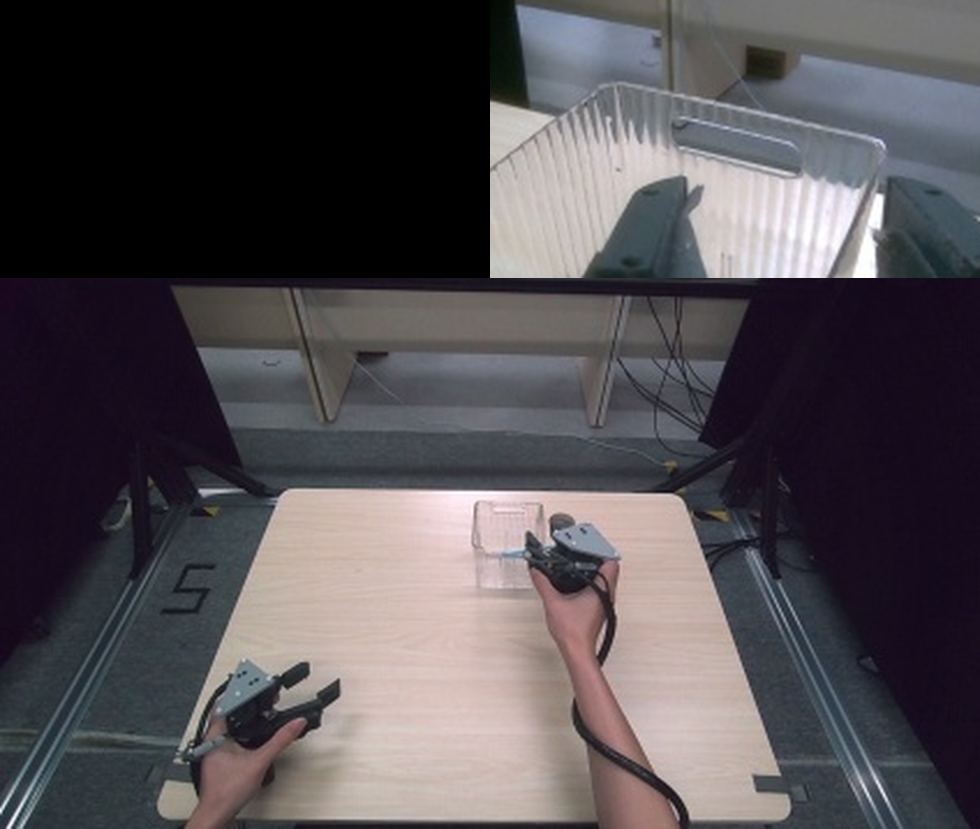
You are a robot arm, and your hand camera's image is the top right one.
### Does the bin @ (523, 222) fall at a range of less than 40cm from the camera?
yes

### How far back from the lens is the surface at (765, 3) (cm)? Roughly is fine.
147cm

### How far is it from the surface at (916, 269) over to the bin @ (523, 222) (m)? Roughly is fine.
0.14m

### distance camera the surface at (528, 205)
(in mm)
185mm

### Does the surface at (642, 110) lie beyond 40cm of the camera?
no

